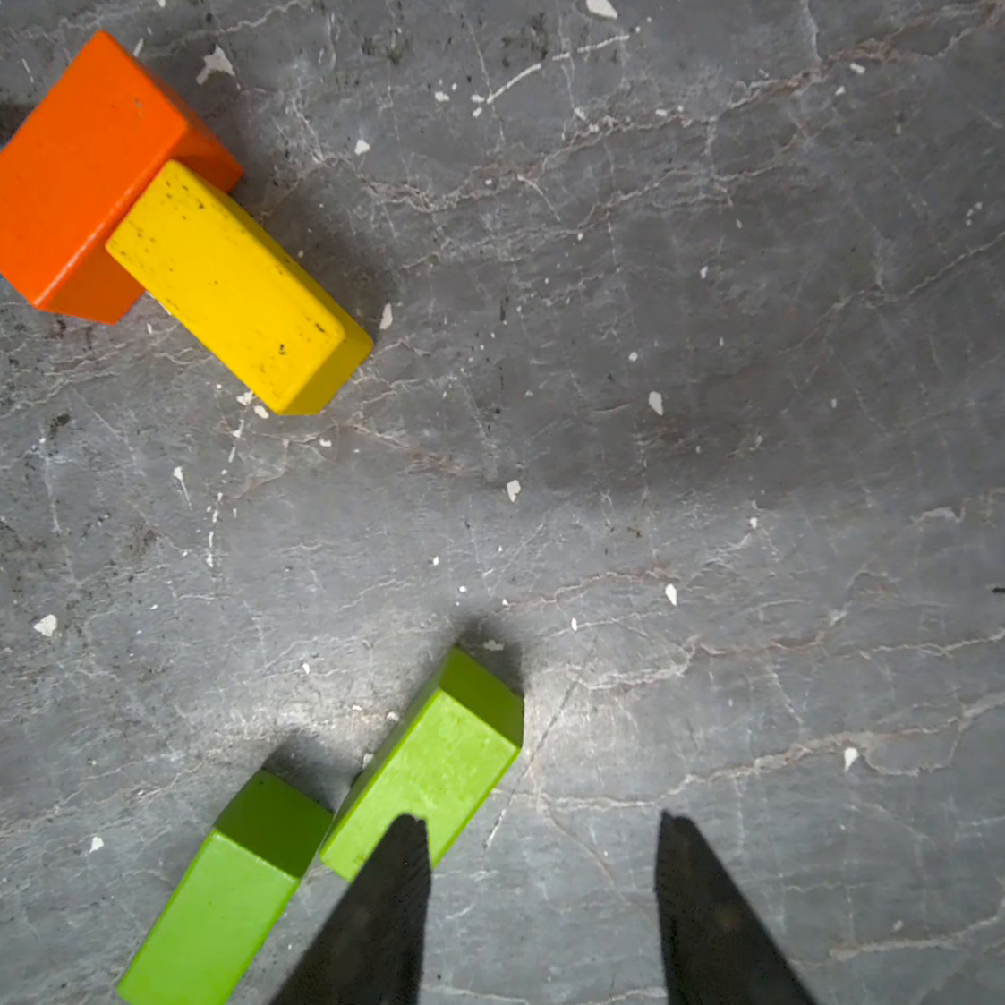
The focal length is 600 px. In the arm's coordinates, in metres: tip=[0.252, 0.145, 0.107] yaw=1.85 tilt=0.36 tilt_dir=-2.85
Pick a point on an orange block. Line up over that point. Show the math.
Orange block: pixel (107, 127)
Where the gripper would land: (559, 634)
Offset right in the picture ≈ -0.111 m
Offset up in the picture ≈ 0.129 m
Picture right, in the arm's axes = (cos(yaw), sin(yaw)) = (cos(1.85), sin(1.85)) = (-0.276, 0.961)
Picture up, in the arm's axes = (-sin(yaw), cos(yaw)) = (-0.961, -0.276)
Move = offset right * picture right + offset up * picture up = -0.111 * (-0.276, 0.961) + 0.129 * (-0.961, -0.276) = (-0.093, -0.142) m
Target = tip + move = (0.252, 0.145) + (-0.093, -0.142) = (0.159, 0.003) m
Distance to move = sqrt((-0.093)^2 + (-0.142)^2) = 0.170 m
Lined up to begin with (within 0.02 m)? 0.170 >= 0.02, so no
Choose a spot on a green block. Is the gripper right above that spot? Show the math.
Green block: pixel (453, 746)
Where the gripper would land: (559, 634)
Offset right in the picture ≈ -0.029 m
Offset up in the picture ≈ -0.021 m
Picture right, in the arm's axes = (cos(yaw), sin(yaw)) = (cos(1.85), sin(1.85)) = (-0.276, 0.961)
Picture up, in the arm's axes = (-sin(yaw), cos(yaw)) = (-0.961, -0.276)
Move = offset right * picture right + offset up * picture up = -0.029 * (-0.276, 0.961) + (-0.021) * (-0.961, -0.276) = (0.028, -0.022) m
Target = tip + move = (0.252, 0.145) + (0.028, -0.022) = (0.280, 0.123) m
Distance to move = sqrt(0.028^2 + (-0.022)^2) = 0.036 m
Lined up (within 0.02 m)? 0.036 >= 0.02, so no
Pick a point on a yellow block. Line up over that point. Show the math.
Yellow block: pixel (197, 250)
Where the gripper would land: (559, 634)
Offset right in the picture ≈ -0.091 m
Offset up in the picture ≈ 0.102 m
Picture right, in the arm's axes = (cos(yaw), sin(yaw)) = (cos(1.85), sin(1.85)) = (-0.276, 0.961)
Picture up, in the arm's axes = (-sin(yaw), cos(yaw)) = (-0.961, -0.276)
Move = offset right * picture right + offset up * picture up = -0.091 * (-0.276, 0.961) + 0.102 * (-0.961, -0.276) = (-0.073, -0.116) m
Target = tip + move = (0.252, 0.145) + (-0.073, -0.116) = (0.179, 0.029) m
Distance to move = sqrt((-0.073)^2 + (-0.116)^2) = 0.137 m
Lined up to begin with (within 0.02 m)? 0.137 >= 0.02, so no
